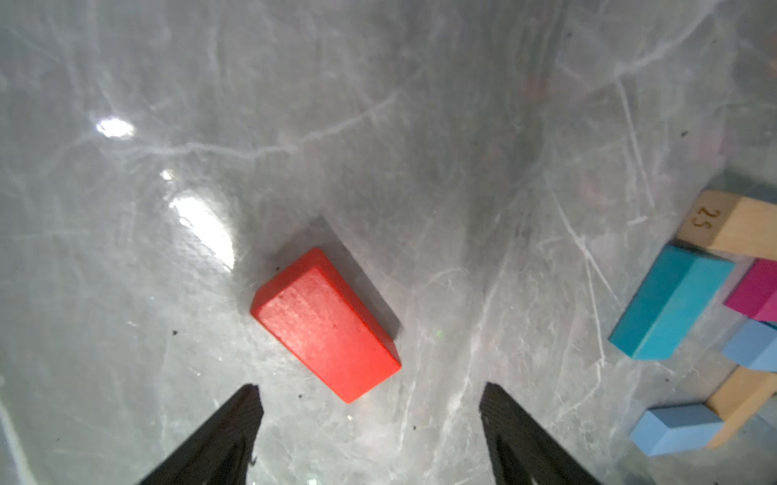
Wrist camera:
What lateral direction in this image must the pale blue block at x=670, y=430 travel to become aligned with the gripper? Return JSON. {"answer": "left"}
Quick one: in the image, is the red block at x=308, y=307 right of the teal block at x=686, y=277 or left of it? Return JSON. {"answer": "left"}
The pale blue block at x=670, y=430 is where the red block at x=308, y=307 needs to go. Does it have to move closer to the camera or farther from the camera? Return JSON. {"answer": "farther"}
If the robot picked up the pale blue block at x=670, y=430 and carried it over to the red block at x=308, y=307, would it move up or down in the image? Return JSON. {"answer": "up"}
